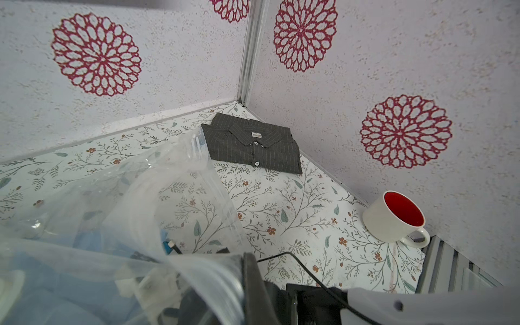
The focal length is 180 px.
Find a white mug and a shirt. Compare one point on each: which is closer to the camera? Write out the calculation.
White mug: pixel (394, 217), depth ≈ 37.1 cm
Shirt: pixel (252, 142), depth ≈ 54.8 cm
Depths: 37.1 < 54.8
Closer: white mug
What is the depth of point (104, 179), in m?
0.398
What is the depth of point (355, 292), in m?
0.159
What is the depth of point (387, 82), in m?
0.424
